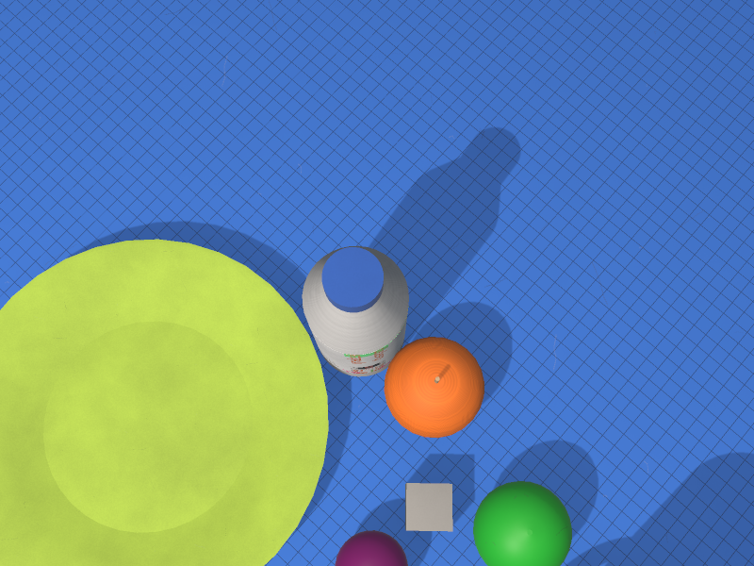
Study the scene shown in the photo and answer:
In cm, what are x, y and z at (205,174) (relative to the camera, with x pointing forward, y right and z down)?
(61.5, -11.5, -7.3)

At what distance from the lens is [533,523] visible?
50.6 centimetres

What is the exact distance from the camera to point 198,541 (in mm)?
551

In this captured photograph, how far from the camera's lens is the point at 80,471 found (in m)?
0.566

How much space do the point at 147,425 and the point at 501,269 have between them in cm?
24.7

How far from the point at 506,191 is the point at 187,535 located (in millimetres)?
299

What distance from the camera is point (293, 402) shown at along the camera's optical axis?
0.563 meters

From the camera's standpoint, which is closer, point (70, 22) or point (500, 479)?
point (500, 479)

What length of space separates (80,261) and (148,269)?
0.042 meters

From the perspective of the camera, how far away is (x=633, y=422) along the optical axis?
574mm

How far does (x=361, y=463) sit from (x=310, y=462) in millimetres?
37

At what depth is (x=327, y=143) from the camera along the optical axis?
61.9cm

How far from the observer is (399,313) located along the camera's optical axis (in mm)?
478

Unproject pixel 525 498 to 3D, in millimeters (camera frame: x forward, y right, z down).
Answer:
(515, 84, 121)

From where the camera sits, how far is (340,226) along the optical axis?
1.986 ft

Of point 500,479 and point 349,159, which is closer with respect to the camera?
point 500,479

